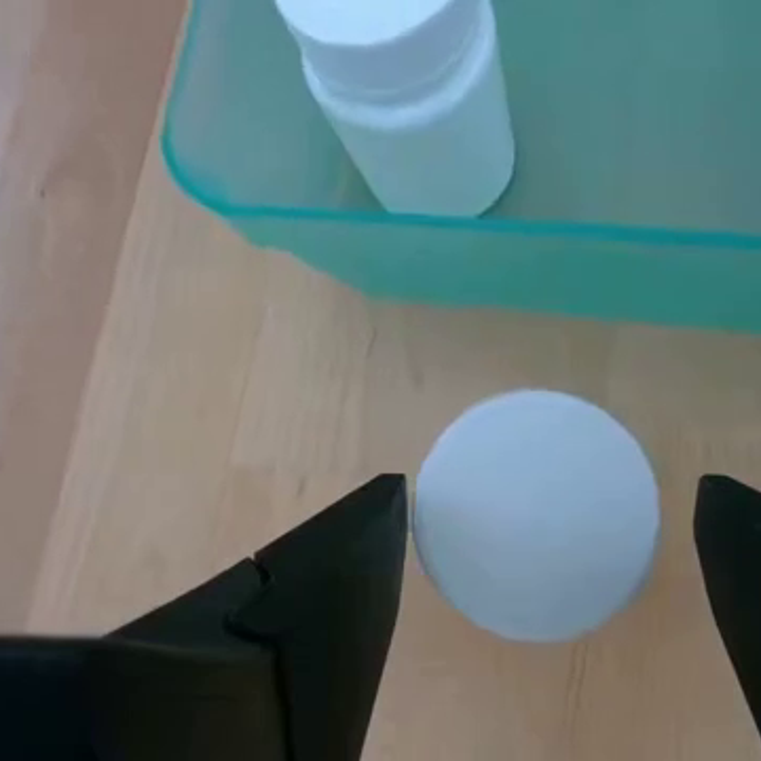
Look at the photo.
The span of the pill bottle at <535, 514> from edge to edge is 3.6 centimeters.
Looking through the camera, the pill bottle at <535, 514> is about 10.0 centimeters away.
